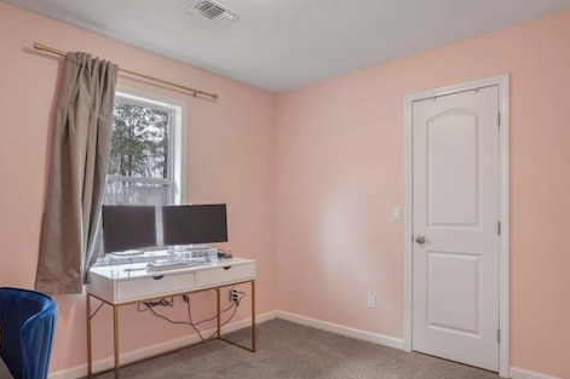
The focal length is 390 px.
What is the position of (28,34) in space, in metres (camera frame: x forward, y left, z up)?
(2.46, 1.69, 1.02)

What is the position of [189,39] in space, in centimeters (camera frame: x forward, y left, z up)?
(296, 74, 114)

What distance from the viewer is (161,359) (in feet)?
9.79

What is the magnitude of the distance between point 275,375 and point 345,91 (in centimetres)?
262

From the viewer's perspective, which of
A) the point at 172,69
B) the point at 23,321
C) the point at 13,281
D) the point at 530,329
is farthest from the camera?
the point at 172,69

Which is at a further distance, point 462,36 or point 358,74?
point 358,74

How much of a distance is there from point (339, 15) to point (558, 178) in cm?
180

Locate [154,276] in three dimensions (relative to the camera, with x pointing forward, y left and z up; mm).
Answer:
(2557, 898, -598)

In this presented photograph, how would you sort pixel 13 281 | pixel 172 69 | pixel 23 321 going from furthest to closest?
1. pixel 172 69
2. pixel 13 281
3. pixel 23 321

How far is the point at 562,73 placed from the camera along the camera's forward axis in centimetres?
275

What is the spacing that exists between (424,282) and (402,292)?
21 centimetres

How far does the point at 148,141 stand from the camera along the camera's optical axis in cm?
325

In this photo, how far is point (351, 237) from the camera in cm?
375

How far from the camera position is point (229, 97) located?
3862 millimetres

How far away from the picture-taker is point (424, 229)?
3312 millimetres

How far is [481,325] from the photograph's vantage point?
3.00m

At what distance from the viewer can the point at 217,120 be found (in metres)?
3.72

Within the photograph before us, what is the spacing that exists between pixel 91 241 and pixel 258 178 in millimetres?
1953

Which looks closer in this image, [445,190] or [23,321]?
[23,321]

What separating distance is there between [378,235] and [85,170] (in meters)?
2.49

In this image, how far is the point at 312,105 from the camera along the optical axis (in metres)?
4.10

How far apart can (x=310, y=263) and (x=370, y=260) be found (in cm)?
70

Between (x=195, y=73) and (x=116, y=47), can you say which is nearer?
(x=116, y=47)
